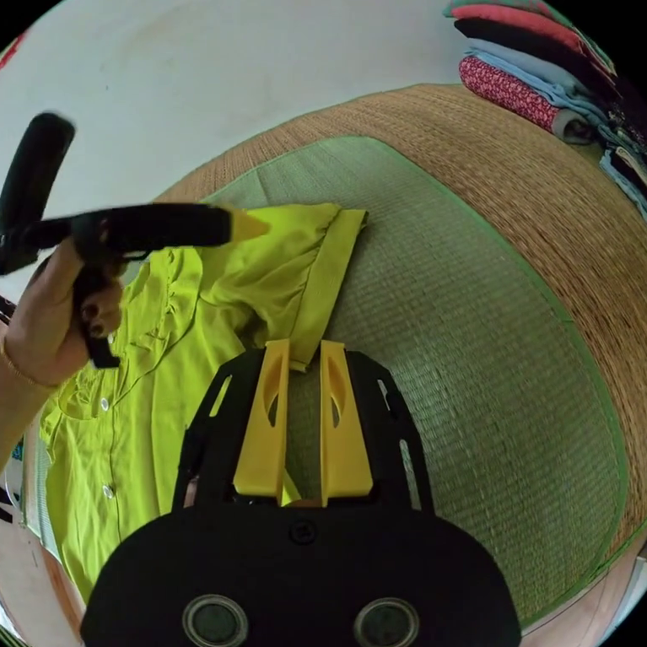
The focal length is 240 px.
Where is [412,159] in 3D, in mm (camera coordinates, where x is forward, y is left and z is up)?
(284, -128, 234)

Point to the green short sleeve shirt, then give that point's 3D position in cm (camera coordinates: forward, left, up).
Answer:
[149,377], at (23.3, 21.0, -6.1)

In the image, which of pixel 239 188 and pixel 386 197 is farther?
pixel 239 188

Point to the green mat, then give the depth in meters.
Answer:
(478, 361), 0.151 meters

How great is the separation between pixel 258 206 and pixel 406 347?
11.23 inches

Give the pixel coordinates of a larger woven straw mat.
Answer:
(596,217)

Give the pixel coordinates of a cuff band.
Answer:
(326,276)

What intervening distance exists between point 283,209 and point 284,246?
0.060 m

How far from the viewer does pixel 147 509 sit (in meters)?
0.152

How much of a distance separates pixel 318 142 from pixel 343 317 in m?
0.385

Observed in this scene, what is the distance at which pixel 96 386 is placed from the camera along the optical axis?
0.872 ft

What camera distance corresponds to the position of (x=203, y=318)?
0.221 meters

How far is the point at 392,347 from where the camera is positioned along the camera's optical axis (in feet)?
0.568

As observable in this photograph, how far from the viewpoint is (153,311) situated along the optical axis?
28.5 cm

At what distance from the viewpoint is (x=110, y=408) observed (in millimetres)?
233

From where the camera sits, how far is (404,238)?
219mm

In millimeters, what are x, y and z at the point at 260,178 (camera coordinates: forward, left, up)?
(365, 105, 256)

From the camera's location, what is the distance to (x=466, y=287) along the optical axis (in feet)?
0.589

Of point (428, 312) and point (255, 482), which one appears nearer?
point (255, 482)

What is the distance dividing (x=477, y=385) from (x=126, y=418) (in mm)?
372

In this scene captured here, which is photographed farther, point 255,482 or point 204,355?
point 204,355
